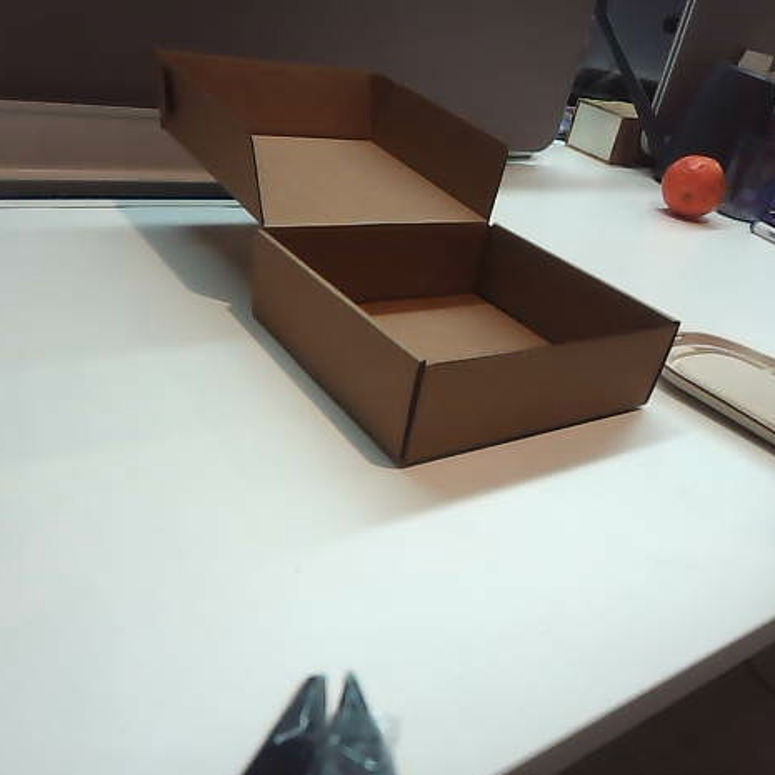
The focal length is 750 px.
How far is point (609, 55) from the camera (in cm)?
129.2
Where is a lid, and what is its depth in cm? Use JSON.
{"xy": [315, 145], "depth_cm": 66.5}
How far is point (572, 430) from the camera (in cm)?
46.8
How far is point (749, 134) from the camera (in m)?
1.04
